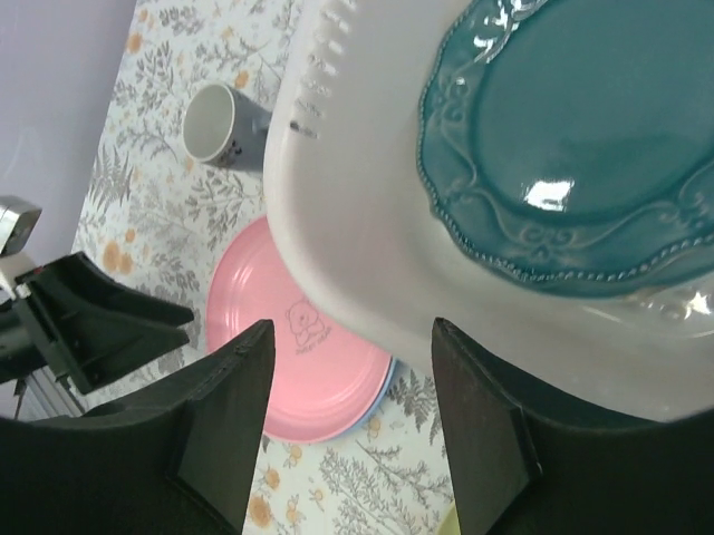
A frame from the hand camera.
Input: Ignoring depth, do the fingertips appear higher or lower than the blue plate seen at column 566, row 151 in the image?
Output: Lower.
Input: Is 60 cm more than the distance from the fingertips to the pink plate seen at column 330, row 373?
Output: Yes.
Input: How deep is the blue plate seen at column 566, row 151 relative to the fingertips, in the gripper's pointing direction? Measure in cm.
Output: 12.4 cm.
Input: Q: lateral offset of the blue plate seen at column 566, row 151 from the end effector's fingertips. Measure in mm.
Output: 115 mm to the right.
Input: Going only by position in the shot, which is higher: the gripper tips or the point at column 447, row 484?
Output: The gripper tips.
